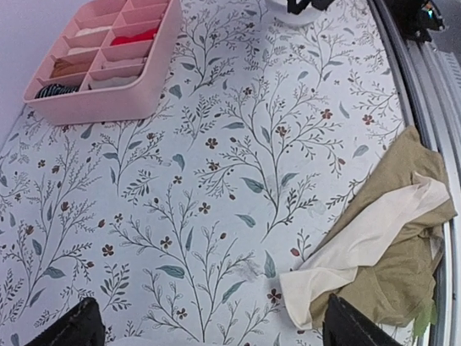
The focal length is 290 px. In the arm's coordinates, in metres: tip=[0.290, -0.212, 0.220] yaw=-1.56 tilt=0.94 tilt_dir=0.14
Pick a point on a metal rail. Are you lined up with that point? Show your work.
Metal rail: pixel (460, 183)
Spot straight below the gripper: (247, 312)
Offset right in the picture ≈ 0.309 m
Offset up in the picture ≈ 0.126 m
Picture right, in the arm's axes = (cos(yaw), sin(yaw)) = (cos(-1.56), sin(-1.56)) = (0.011, -1.000)
Picture up, in the arm's axes = (-sin(yaw), cos(yaw)) = (1.000, 0.011)
Move = offset right * picture right + offset up * picture up = 0.309 * (0.011, -1.000) + 0.126 * (1.000, 0.011) = (0.129, -0.308) m
New position = tip + move = (0.290, -0.212) + (0.129, -0.308) = (0.419, -0.520) m
Length of the move = sqrt(0.129^2 + (-0.308)^2) = 0.334 m
Lined up (within 0.02 m)? 0.334 >= 0.02, so no
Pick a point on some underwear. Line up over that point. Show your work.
Underwear: pixel (384, 242)
Spot straight below the gripper: (247, 312)
Offset right in the picture ≈ 0.163 m
Offset up in the picture ≈ 0.063 m
Picture right, in the arm's axes = (cos(yaw), sin(yaw)) = (cos(-1.56), sin(-1.56)) = (0.011, -1.000)
Picture up, in the arm's axes = (-sin(yaw), cos(yaw)) = (1.000, 0.011)
Move = offset right * picture right + offset up * picture up = 0.163 * (0.011, -1.000) + 0.063 * (1.000, 0.011) = (0.065, -0.162) m
New position = tip + move = (0.290, -0.212) + (0.065, -0.162) = (0.355, -0.374) m
Length of the move = sqrt(0.065^2 + (-0.162)^2) = 0.175 m
Lined up before the move (within 0.02 m)? 0.175 >= 0.02, so no
